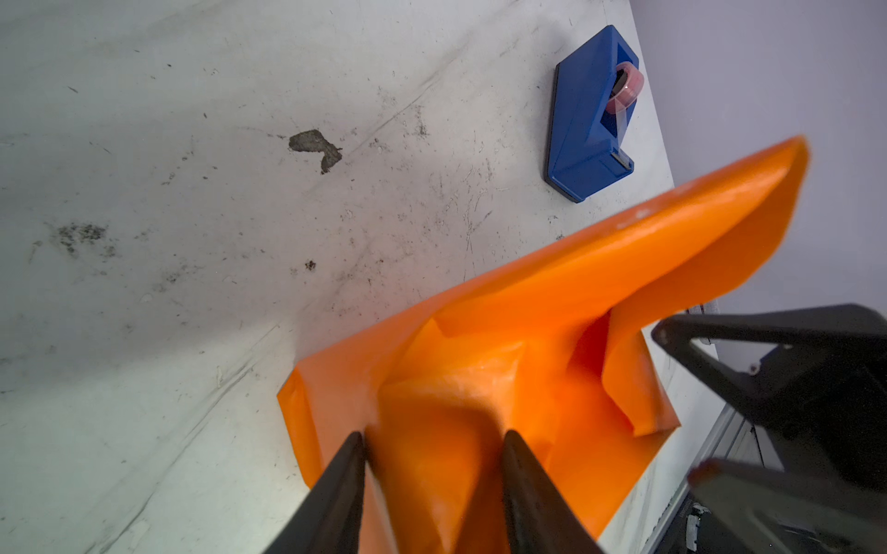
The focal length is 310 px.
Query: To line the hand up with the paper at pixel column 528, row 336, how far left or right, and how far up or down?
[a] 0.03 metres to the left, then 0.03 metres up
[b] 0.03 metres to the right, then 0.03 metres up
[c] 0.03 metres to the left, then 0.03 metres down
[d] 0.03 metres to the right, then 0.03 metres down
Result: [b]
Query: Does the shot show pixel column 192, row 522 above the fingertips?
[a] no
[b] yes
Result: [a]
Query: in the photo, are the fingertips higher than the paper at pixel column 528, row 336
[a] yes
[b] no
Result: [b]
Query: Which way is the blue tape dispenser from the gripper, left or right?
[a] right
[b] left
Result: [a]
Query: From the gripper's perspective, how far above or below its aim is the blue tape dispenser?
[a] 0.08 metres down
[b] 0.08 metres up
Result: [b]
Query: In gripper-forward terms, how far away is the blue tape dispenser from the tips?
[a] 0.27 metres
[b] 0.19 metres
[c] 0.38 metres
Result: [a]
